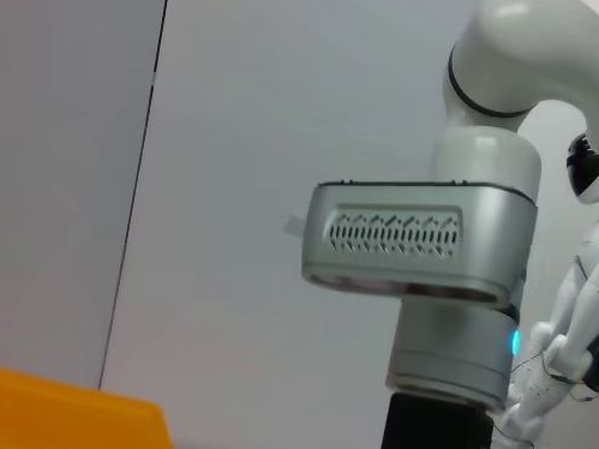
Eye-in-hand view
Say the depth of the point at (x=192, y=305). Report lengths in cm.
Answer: About 82.6 cm
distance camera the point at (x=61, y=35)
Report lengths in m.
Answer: About 0.677 m
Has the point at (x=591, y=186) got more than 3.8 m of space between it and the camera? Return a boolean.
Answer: False
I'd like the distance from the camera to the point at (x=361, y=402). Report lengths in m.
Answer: About 0.789 m
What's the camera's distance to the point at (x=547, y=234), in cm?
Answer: About 247.1 cm
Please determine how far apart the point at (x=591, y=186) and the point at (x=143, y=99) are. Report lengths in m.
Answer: About 1.540 m
